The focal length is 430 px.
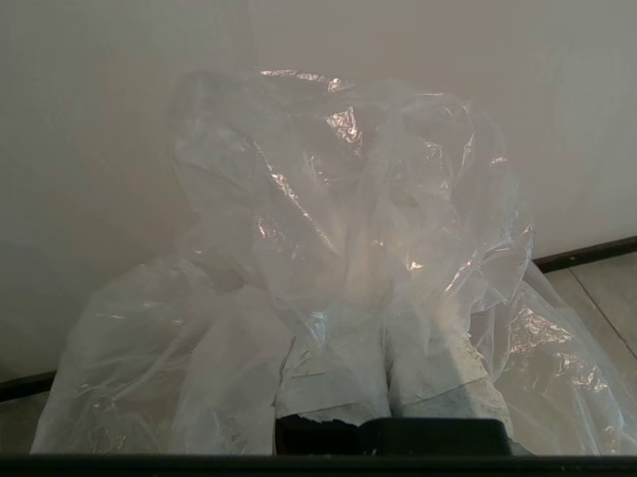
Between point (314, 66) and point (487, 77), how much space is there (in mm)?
223

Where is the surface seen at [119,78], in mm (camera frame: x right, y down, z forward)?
(-205, -165, 449)

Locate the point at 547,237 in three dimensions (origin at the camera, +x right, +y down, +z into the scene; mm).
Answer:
(447, -2, 825)

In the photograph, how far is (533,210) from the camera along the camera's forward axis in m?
0.75

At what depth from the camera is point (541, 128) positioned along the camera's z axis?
0.61 metres

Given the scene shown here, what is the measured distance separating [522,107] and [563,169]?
0.17 m

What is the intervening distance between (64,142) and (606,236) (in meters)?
0.97

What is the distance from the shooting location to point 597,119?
24.60 inches

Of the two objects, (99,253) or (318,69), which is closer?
(318,69)

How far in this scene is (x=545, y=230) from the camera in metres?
0.81

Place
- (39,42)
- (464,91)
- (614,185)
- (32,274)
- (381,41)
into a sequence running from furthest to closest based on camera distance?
1. (614,185)
2. (32,274)
3. (464,91)
4. (381,41)
5. (39,42)

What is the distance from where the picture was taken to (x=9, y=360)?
2.480ft

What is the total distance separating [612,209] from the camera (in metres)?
0.80

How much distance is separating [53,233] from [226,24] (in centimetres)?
36.2

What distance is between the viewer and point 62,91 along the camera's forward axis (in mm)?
447

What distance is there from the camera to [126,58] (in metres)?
0.44

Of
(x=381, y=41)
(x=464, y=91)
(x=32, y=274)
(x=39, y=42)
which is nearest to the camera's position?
(x=39, y=42)

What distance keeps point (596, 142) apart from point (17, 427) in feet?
3.62

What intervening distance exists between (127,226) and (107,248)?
0.173 ft

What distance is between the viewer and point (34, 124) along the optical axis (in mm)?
466

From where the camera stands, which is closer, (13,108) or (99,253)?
(13,108)

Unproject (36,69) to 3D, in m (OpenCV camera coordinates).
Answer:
(-0.277, -0.166, 0.427)
